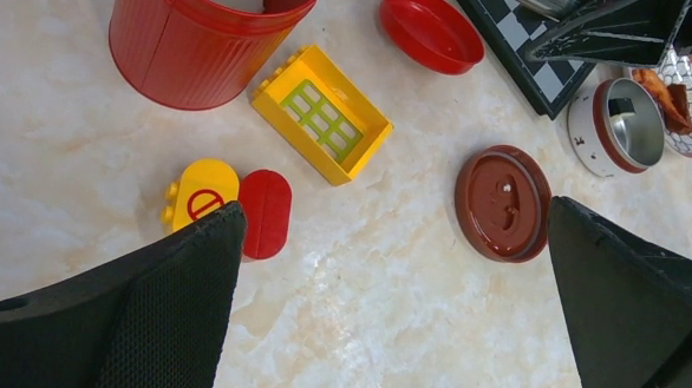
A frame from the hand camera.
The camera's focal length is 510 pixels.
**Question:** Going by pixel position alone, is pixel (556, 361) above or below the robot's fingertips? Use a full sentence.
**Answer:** Pixel (556, 361) appears below the robot's fingertips in the photo.

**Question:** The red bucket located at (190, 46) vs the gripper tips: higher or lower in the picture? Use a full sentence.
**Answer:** The red bucket located at (190, 46) is higher in the picture.

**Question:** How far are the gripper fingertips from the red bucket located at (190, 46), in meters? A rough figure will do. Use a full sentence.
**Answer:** The straight-line distance between the gripper tips and the red bucket located at (190, 46) is 0.19 meters.

